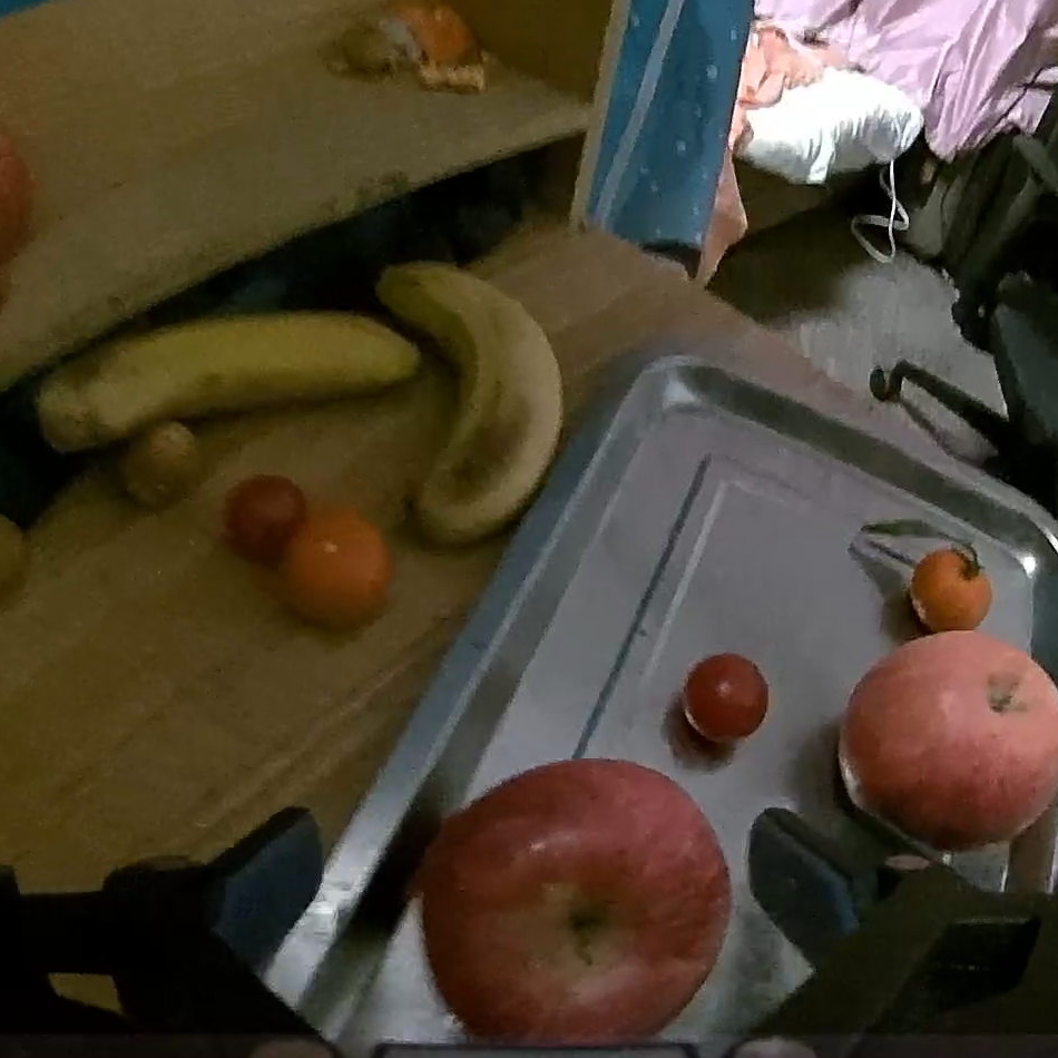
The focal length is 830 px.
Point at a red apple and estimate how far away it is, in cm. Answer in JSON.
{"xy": [580, 888], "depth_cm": 16.0}
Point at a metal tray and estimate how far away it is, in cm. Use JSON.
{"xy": [704, 516], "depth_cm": 28.3}
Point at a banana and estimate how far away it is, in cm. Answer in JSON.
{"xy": [493, 460], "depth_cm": 25.3}
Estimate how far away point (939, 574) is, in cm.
25.8
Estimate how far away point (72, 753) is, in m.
0.21
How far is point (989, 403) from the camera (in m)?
1.55
